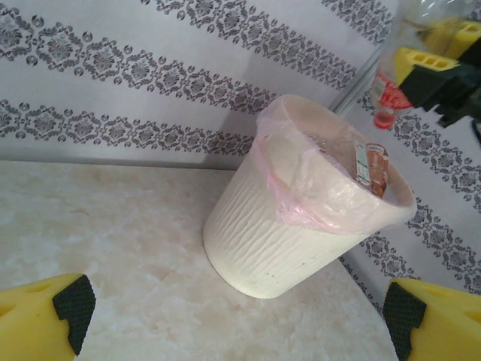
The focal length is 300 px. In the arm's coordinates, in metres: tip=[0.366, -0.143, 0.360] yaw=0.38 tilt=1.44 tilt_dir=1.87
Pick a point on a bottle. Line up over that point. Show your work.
Bottle: pixel (422, 18)
Going straight down, the gripper lands: below the image
Error right in the image ≈ 0.149 m
Error up in the image ≈ 0.311 m
Image right, in the arm's axes = (cos(yaw), sin(yaw)) = (cos(0.38), sin(0.38)) = (0.929, 0.371)
Image up, in the arm's axes = (-sin(yaw), cos(yaw)) = (-0.371, 0.929)
Move = error right · image right + error up · image up = 0.149 · (0.929, 0.371) + 0.311 · (-0.371, 0.929) = (0.023, 0.344) m
Target = tip + move = (0.366, -0.143) + (0.023, 0.344) = (0.389, 0.201) m
Distance to move = √(0.023² + 0.344²) = 0.345 m
Lined up before moving (within 0.02 m)? 0.345 ≥ 0.02, so no
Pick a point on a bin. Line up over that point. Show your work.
Bin: pixel (289, 212)
Going straight down, the gripper lands: below the image
Error right in the image ≈ 0.154 m
Error up in the image ≈ 0.251 m
Image right, in the arm's axes = (cos(yaw), sin(yaw)) = (cos(0.38), sin(0.38)) = (0.929, 0.371)
Image up, in the arm's axes = (-sin(yaw), cos(yaw)) = (-0.371, 0.929)
Move = error right · image right + error up · image up = 0.154 · (0.929, 0.371) + 0.251 · (-0.371, 0.929) = (0.050, 0.290) m
Target = tip + move = (0.366, -0.143) + (0.050, 0.290) = (0.416, 0.147) m
Distance to move = √(0.050² + 0.290²) = 0.294 m
Lined up before moving (within 0.02 m)? 0.294 ≥ 0.02, so no
